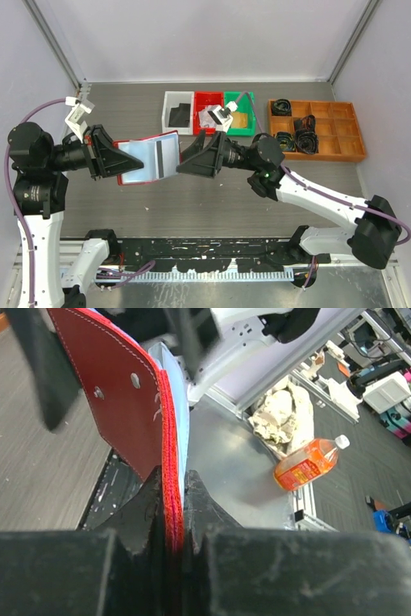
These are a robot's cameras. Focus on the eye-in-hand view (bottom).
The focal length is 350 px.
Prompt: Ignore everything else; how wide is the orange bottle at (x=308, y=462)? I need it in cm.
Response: 8.2 cm

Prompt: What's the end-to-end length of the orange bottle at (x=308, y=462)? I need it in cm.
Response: 20.2 cm

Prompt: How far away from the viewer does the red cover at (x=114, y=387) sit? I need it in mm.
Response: 174 mm

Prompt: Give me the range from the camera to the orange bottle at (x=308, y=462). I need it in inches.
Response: 33.7 in

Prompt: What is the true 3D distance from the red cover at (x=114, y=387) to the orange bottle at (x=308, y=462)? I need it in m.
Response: 0.773 m

